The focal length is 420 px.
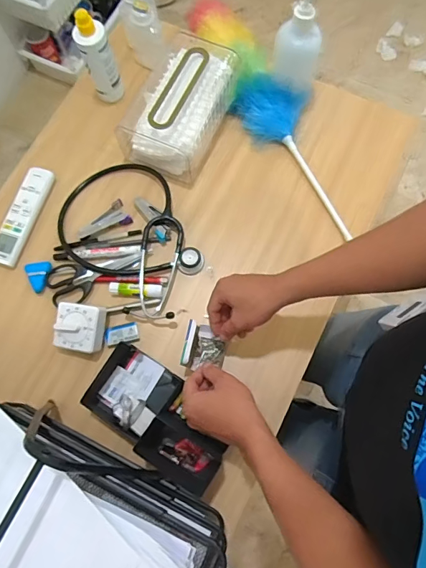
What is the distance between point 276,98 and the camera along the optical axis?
721 mm

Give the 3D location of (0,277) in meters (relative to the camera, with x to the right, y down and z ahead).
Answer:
(-0.345, -0.010, 0.681)

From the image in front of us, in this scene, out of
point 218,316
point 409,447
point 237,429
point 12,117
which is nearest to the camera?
point 409,447

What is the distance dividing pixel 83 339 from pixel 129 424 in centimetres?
14.0

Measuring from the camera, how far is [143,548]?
0.396 meters

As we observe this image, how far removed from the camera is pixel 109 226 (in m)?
0.698

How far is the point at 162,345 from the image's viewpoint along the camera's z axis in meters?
0.655

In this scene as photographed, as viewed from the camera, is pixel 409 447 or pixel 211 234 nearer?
pixel 409 447

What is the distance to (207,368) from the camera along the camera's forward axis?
1.831 ft

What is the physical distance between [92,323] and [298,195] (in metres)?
0.394

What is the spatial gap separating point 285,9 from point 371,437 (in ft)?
5.913

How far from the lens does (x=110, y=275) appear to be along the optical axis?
67.4 cm

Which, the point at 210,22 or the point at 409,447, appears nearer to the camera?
the point at 409,447

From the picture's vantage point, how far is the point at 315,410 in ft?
3.827

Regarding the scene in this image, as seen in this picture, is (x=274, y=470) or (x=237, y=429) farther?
(x=237, y=429)

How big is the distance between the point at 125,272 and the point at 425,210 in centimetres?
44.3

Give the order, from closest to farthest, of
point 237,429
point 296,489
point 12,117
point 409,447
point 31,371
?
point 409,447
point 296,489
point 237,429
point 31,371
point 12,117

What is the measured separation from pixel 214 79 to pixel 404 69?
130.7 cm

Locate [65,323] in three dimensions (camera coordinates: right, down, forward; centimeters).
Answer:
(-21.9, 5.8, 62.5)

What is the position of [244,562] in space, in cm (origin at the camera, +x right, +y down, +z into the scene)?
(9.4, 82.0, 123.8)

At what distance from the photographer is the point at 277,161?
2.375 feet

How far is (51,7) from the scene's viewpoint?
1.350m

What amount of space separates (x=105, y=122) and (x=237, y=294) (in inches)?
17.34
